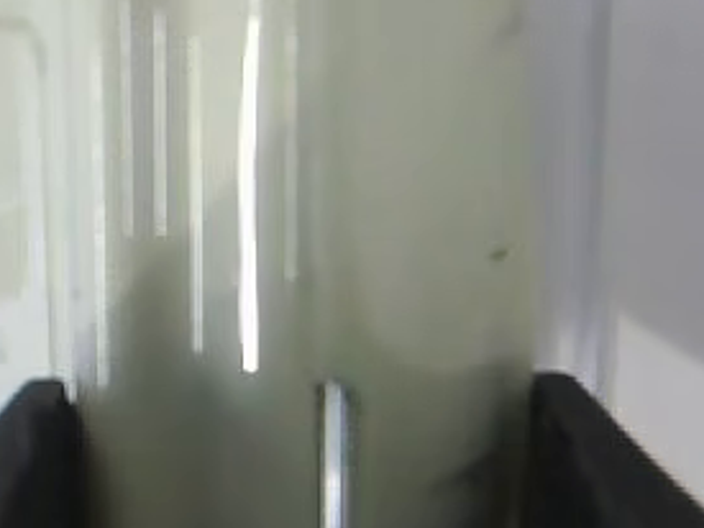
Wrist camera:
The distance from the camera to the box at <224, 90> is 10 cm.
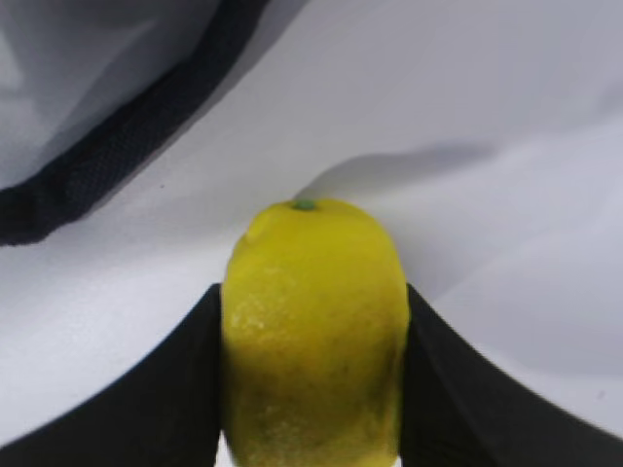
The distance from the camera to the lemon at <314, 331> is 9 cm.
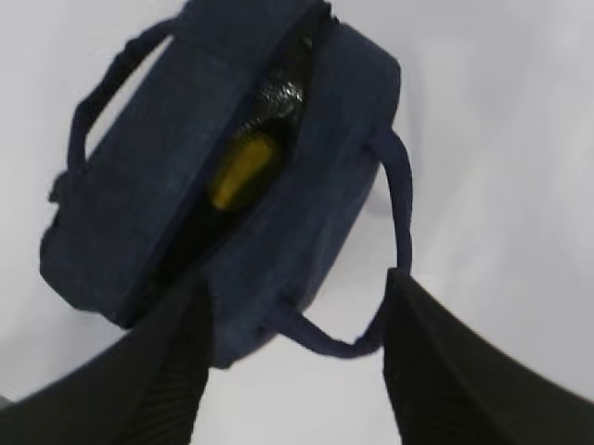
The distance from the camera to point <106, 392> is 7 cm.
